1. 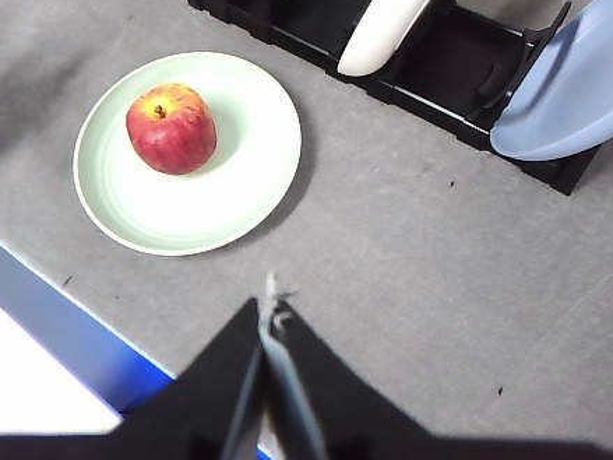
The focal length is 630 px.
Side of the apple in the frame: left.
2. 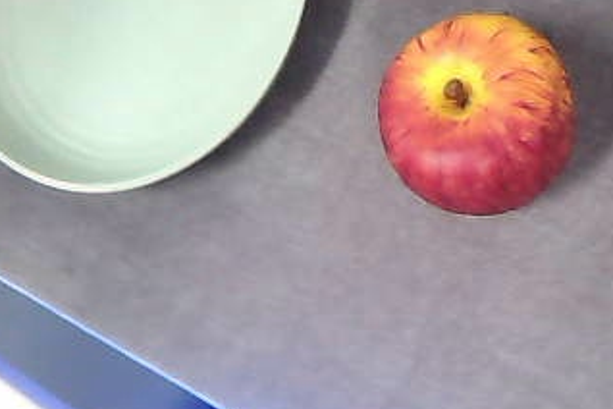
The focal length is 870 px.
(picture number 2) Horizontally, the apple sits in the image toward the right.
